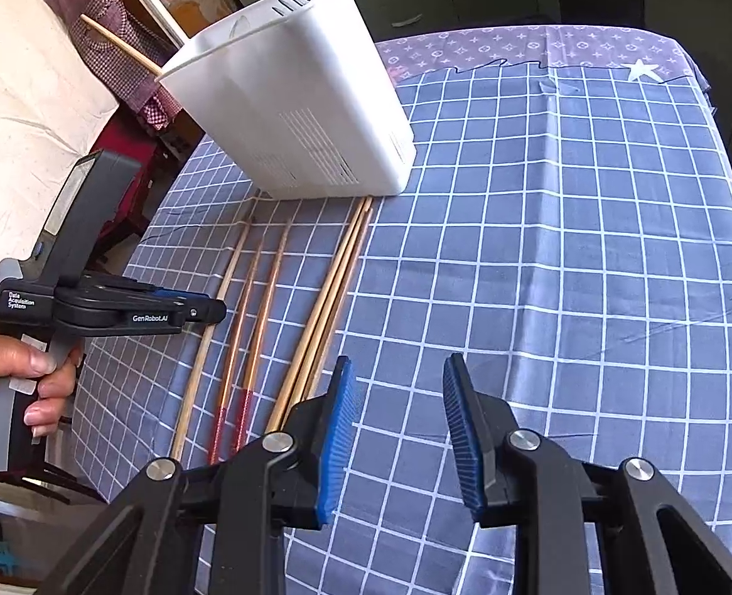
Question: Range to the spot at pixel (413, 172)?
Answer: Approximately 28.5 cm.

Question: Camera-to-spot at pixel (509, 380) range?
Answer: The depth is 19.2 cm.

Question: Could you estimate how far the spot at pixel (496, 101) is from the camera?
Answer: 28.3 cm, roughly.

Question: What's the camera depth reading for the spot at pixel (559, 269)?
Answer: About 20.5 cm.

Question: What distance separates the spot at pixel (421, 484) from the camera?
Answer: It's 18.8 cm away.

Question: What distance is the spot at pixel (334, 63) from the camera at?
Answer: Estimated at 17.8 cm.

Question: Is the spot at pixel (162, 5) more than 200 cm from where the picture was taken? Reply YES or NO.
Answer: NO

